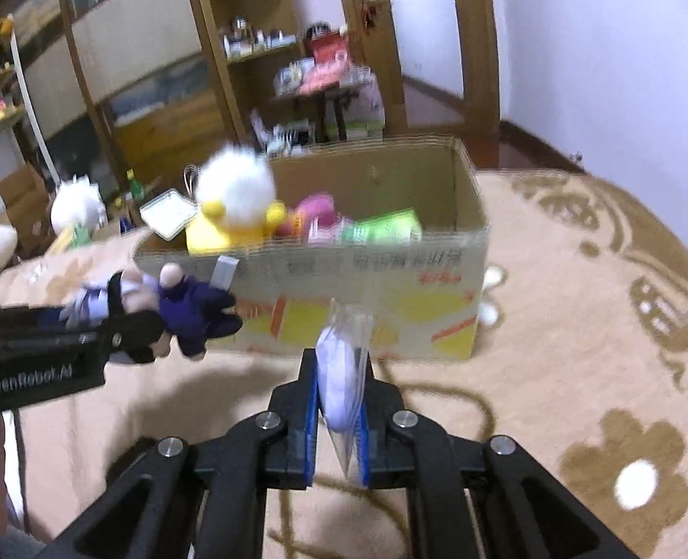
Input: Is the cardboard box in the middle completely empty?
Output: No, it has things in it.
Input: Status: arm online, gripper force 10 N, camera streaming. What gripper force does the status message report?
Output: 10 N
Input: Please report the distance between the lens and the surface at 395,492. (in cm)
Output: 15.4
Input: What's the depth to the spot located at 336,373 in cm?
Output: 9.3
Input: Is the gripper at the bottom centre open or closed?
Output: It is closed around a pale object in clear plastic wrapping.
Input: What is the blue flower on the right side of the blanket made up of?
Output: The flower on the right side of the blanket is brown with a white centre, not blue.
